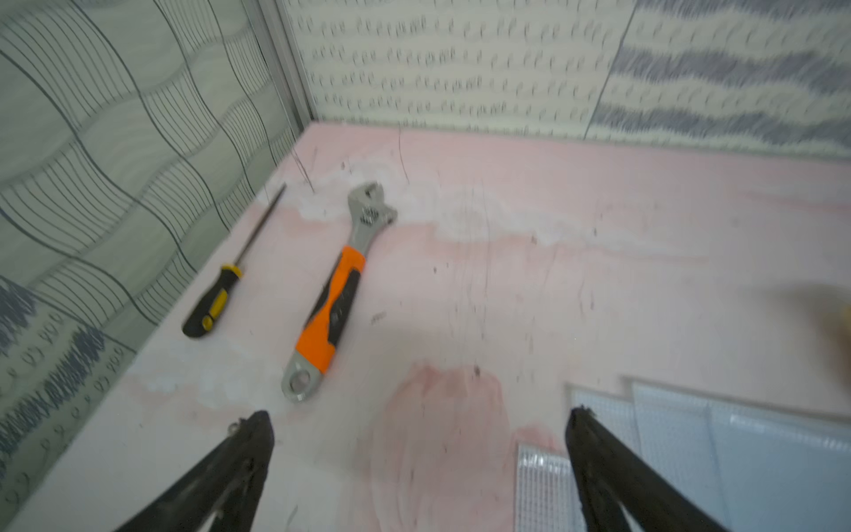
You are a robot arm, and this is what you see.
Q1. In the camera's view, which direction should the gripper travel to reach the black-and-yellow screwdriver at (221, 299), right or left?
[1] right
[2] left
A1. [2] left

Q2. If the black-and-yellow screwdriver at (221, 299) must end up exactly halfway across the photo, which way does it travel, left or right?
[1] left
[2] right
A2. [2] right

